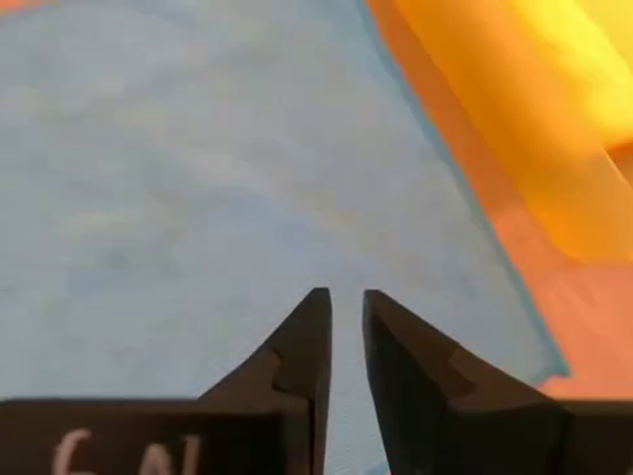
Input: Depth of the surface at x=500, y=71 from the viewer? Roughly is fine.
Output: 8 inches.
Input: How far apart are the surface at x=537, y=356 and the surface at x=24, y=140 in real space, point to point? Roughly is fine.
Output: 11 inches.
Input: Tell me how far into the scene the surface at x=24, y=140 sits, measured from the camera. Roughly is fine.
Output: 8 inches.
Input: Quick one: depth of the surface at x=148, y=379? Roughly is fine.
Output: 8 inches.
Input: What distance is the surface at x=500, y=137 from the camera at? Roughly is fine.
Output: 9 inches.
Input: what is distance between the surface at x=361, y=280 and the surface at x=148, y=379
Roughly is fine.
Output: 4 inches.
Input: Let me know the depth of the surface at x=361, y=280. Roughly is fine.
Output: 8 inches.
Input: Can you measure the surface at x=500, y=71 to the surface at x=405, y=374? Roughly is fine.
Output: 7 inches.
